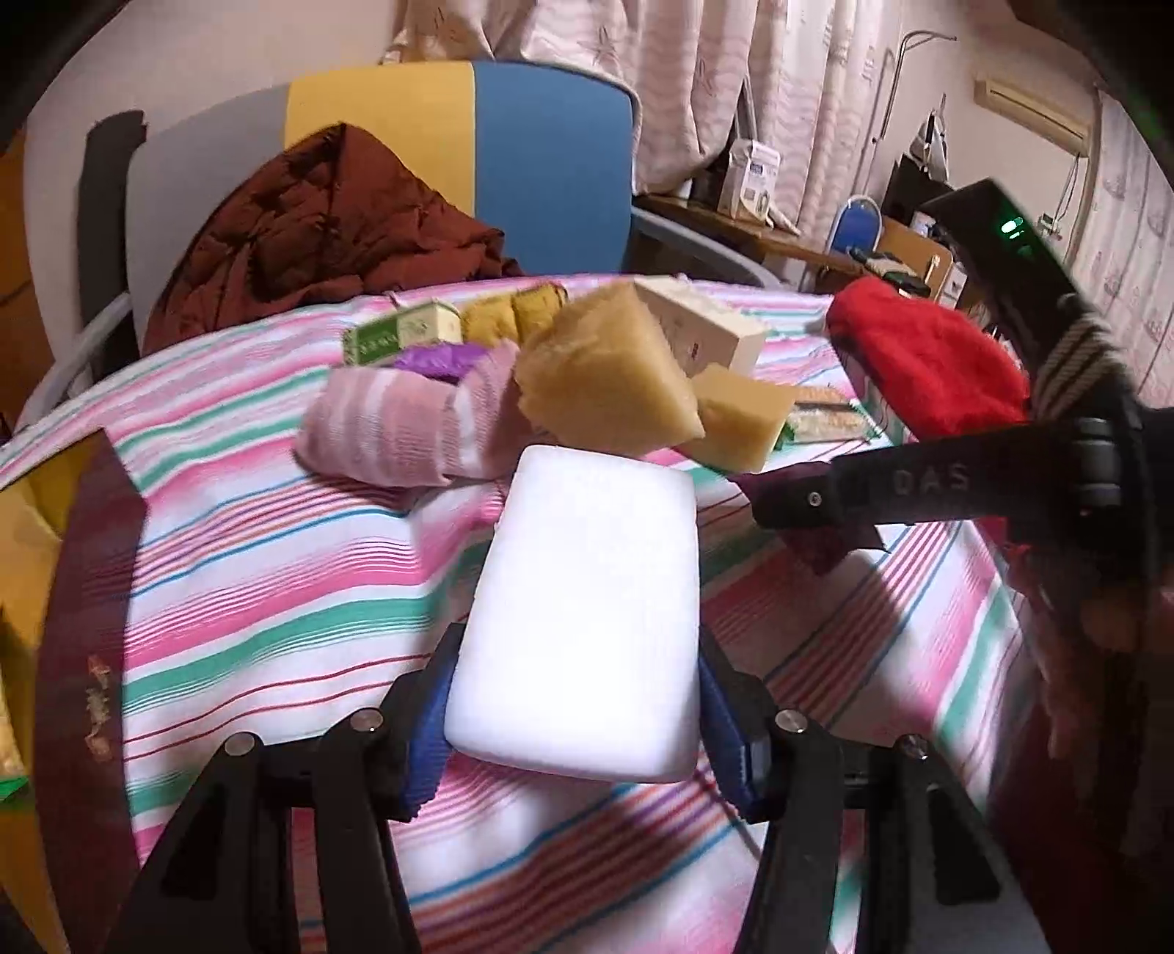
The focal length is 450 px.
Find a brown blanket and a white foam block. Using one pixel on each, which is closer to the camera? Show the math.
Brown blanket: at (332, 220), depth ≈ 53.3 cm
White foam block: at (577, 667), depth ≈ 9.7 cm
Depths: 9.7 < 53.3
Closer to the camera: white foam block
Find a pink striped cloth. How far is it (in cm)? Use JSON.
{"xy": [381, 425], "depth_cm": 16.2}
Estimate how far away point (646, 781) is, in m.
0.087
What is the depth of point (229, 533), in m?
0.158
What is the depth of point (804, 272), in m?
1.384
